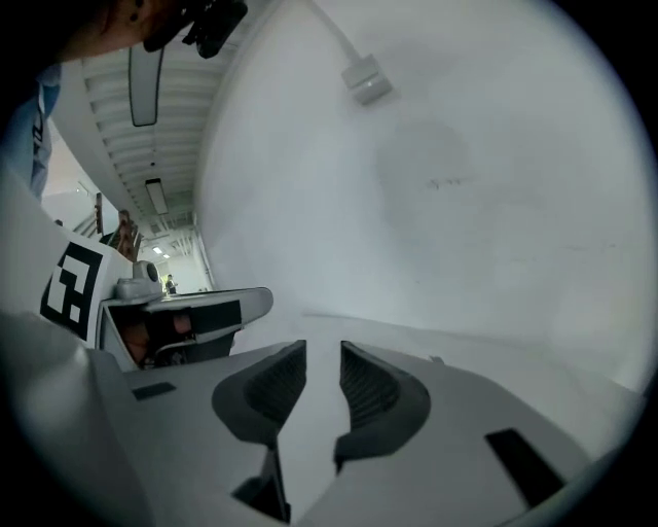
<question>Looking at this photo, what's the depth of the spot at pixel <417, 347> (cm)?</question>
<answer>30.5 cm.</answer>
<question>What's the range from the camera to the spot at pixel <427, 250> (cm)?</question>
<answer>28.3 cm.</answer>
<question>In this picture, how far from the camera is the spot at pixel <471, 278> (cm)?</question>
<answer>23.6 cm.</answer>
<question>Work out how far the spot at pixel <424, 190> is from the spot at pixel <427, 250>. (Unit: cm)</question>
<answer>11.8 cm.</answer>
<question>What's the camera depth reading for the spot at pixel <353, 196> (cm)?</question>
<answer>35.8 cm.</answer>
